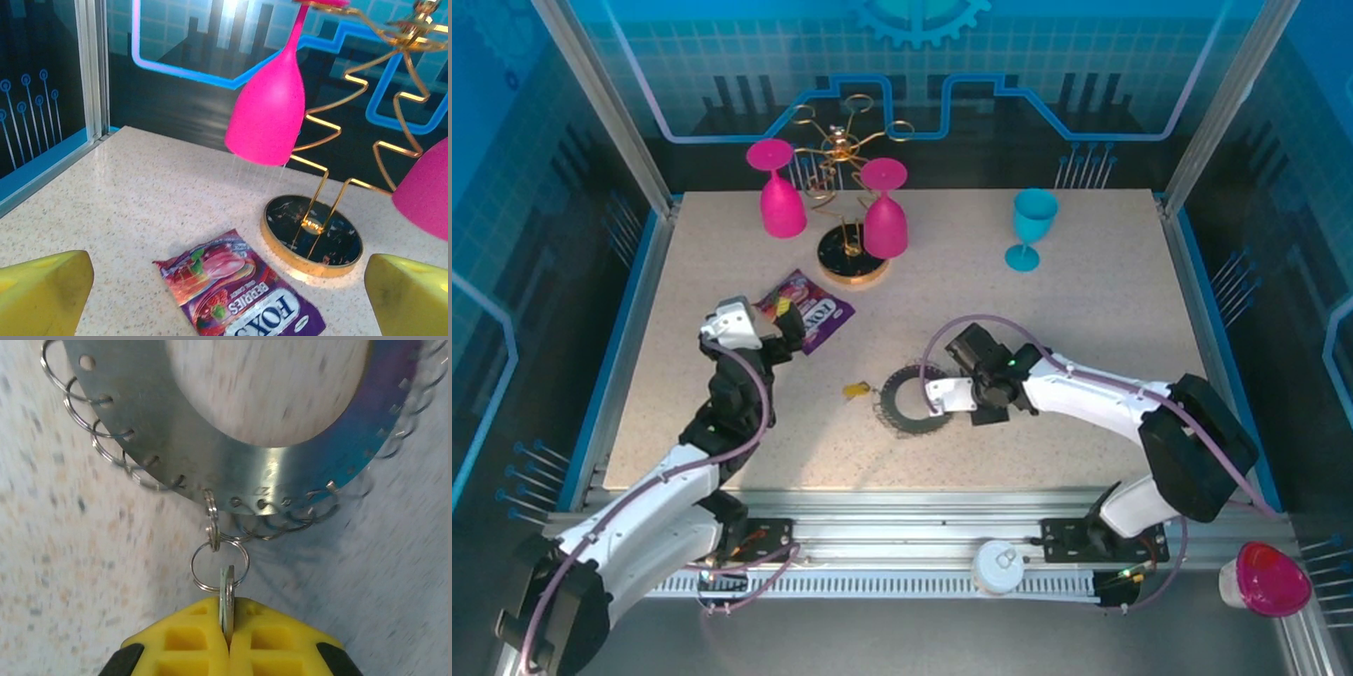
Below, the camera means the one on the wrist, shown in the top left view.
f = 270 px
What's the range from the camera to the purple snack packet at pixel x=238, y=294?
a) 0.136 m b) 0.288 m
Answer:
b) 0.288 m
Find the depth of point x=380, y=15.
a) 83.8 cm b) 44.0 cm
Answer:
b) 44.0 cm
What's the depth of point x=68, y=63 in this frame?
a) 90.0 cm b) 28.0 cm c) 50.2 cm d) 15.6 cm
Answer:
c) 50.2 cm
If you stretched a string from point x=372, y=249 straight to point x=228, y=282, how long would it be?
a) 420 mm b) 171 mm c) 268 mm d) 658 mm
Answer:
c) 268 mm
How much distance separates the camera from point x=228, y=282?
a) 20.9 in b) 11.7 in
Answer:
b) 11.7 in
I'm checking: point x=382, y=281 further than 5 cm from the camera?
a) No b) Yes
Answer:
b) Yes
